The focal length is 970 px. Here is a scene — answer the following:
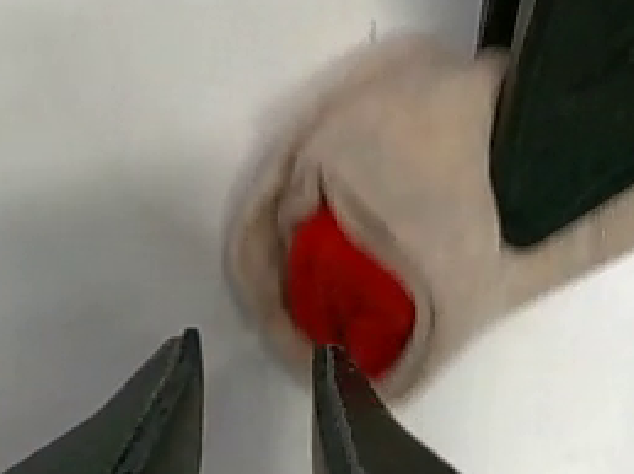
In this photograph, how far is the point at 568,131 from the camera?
0.17 meters

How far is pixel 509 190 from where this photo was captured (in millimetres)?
175

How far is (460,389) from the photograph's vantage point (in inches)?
8.52

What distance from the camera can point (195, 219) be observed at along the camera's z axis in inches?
6.97

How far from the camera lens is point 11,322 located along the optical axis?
158 millimetres

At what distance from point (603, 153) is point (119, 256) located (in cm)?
8.8

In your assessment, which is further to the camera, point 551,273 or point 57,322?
point 551,273

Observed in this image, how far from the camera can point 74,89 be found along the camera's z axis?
0.16 metres

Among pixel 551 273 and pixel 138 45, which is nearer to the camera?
pixel 138 45

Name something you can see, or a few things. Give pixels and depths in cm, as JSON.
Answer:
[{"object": "red sock", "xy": [347, 286], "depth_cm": 16.1}]

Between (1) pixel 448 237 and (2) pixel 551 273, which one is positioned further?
(2) pixel 551 273

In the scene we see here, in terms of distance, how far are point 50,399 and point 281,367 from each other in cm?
4.7

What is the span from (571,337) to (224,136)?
0.11m

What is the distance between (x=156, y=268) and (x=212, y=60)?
0.04 meters

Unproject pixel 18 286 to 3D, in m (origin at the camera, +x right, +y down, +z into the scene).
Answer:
(-0.050, 0.008, 0.158)

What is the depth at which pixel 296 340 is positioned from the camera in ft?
0.58

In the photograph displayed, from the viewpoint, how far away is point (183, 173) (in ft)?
0.57

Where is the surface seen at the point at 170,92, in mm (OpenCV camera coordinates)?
(-26, -26, 173)
